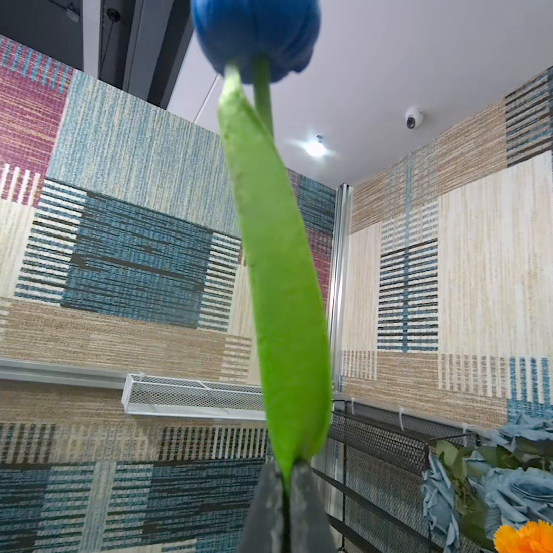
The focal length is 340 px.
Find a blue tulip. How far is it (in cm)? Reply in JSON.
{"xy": [248, 26], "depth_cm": 9.1}
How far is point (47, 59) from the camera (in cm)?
64.1
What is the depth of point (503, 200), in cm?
58.1
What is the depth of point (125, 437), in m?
0.652
